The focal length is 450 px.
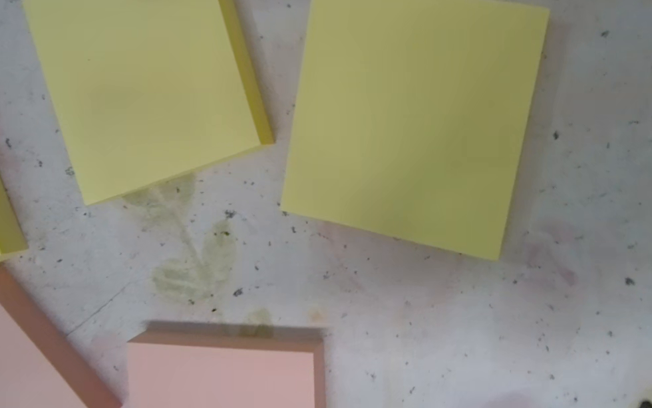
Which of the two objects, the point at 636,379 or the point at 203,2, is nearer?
the point at 636,379

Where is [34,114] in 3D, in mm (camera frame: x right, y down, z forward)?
(-115, -35, 211)

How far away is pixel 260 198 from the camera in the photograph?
0.590 ft

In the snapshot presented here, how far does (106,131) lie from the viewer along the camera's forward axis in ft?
0.61

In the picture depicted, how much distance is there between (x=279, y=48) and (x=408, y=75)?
0.05m

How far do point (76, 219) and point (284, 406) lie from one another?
11.3cm

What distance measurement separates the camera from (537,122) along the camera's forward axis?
140mm

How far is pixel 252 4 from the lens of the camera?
172 mm

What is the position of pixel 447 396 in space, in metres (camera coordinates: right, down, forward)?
(0.046, 0.066, 0.161)

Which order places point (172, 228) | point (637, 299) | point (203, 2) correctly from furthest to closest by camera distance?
point (172, 228), point (203, 2), point (637, 299)

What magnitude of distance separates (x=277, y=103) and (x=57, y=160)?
3.89 inches

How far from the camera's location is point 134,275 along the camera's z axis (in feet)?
0.67

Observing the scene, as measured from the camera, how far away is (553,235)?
0.14 metres

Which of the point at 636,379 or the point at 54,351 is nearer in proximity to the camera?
the point at 636,379

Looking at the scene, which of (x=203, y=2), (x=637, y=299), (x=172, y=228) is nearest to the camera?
(x=637, y=299)

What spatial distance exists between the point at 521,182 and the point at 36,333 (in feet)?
0.66

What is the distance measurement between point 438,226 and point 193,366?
0.354ft

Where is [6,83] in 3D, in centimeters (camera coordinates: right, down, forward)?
(-12.7, -4.7, 21.4)

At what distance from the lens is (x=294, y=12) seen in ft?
0.55

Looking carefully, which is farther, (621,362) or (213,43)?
(213,43)

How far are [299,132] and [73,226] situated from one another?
111mm

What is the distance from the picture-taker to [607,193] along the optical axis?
0.438ft

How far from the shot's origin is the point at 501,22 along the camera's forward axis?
0.429ft
